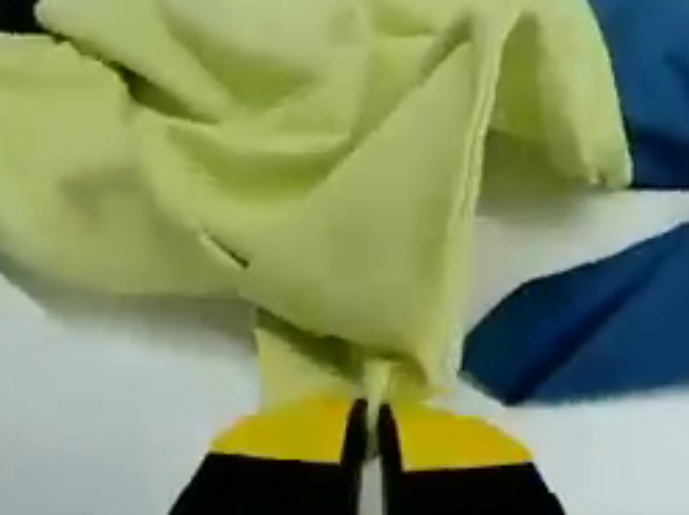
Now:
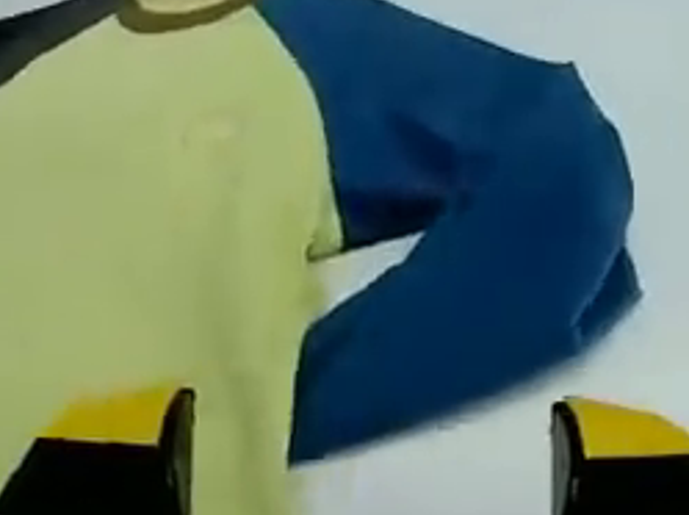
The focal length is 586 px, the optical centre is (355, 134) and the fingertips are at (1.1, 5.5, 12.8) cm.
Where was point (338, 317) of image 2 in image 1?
[629, 259]
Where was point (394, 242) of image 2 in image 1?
[679, 194]
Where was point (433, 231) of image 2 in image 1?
out of view
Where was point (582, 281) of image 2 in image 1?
out of view
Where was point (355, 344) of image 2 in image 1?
[646, 292]
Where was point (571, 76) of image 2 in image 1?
out of view
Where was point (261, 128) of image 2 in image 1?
[537, 41]
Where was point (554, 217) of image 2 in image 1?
out of view
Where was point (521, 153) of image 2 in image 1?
out of view
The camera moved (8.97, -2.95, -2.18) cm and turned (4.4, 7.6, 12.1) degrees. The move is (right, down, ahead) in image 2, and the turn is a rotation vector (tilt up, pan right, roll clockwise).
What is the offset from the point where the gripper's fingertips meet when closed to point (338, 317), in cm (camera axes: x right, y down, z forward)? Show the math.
In image 1: (629, 259)
Lens distortion: too large to triangulate
Depth: about 20.2 cm
Right of the camera: about -0.6 cm
Down from the camera: about 6.5 cm
Offset = (right, down, depth) - fingertips = (-0.6, 6.5, 20.2) - (1.1, 5.5, 12.8) = (-1.7, 1.0, 7.4) cm
Would closing now pinch that exact spot? no
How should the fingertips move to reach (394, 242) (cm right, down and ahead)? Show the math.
In image 1: (679, 194)
Lens distortion: too large to triangulate
Depth: about 22.6 cm
Right of the camera = (x - centre x) * depth / focal length = (394 - 355) * 22.6 / 586 = 1.5 cm
Down from the camera = (y - centre y) * depth / focal length = (242 - 134) * 22.6 / 586 = 4.2 cm
Offset = (right, down, depth) - fingertips = (1.5, 4.2, 22.6) - (1.1, 5.5, 12.8) = (0.4, -1.3, 9.8) cm
Would closing now pinch that exact spot? no
